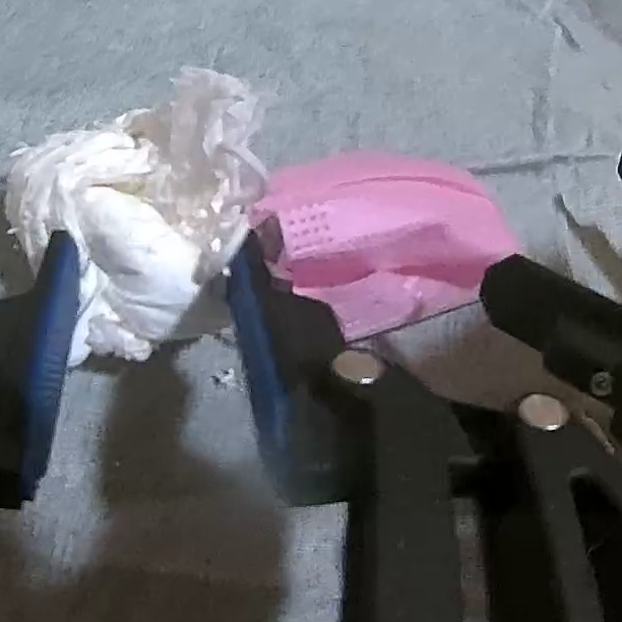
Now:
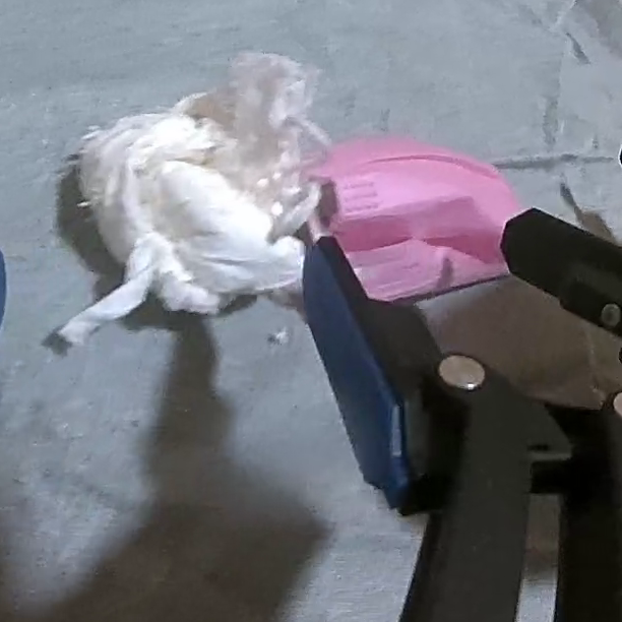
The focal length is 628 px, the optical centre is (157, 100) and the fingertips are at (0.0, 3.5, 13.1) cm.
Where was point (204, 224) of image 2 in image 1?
[126, 262]
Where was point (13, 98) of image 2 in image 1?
out of view
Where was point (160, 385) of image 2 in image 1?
[93, 437]
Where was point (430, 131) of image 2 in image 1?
[408, 135]
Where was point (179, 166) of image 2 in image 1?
[104, 194]
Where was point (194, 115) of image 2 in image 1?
[133, 133]
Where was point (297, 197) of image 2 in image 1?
[229, 233]
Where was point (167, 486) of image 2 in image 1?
[105, 545]
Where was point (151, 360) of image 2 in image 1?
[84, 408]
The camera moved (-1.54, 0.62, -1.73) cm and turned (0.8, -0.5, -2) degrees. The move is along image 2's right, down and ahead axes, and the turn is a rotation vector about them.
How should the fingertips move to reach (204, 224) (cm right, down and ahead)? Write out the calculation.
In image 1: (126, 262)
Lens distortion: small
Corrected for the turn = (126, 262) rotated by (-0.8, 0.5, 2) degrees = (126, 270)
Shift in x = 126 - 204 = -78 px
Pixels from centre = 126 - 157 = -31 px
Depth = (focal length * move right - pixels from centre * move ahead) / shift = (628 * (-1.54) - (-31) * (-1.73)) / (-78) = (-967.12 - 53.63) / (-78) = -1020.75 / (-78) = 13.1 cm
Right of the camera = (x - centre x) * depth / focal length = (204 - 157) * 13.1 / 628 = 1.0 cm
Down from the camera = (y - centre y) * depth / focal length = (224 - 100) * 13.1 / 628 = 2.6 cm
Offset = (right, down, depth) - fingertips = (1.0, 2.6, 13.1) - (0.0, 3.5, 13.1) = (1.0, -0.9, 0.0) cm
Is that point where the fingertips would close? yes
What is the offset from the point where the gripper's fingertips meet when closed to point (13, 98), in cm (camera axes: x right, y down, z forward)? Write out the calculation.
In image 1: out of view, so can't triangulate
Estimated depth ~ 19.1 cm
Right of the camera = (x - centre x) * depth / focal length = (13 - 157) * 19.1 / 628 = -4.4 cm
Down from the camera = (y - centre y) * depth / focal length = (98 - 100) * 19.1 / 628 = -0.1 cm
Offset = (right, down, depth) - fingertips = (-4.4, -0.1, 19.1) - (0.0, 3.5, 13.1) = (-4.4, -3.6, 6.0) cm
Is that point where the fingertips would close? no
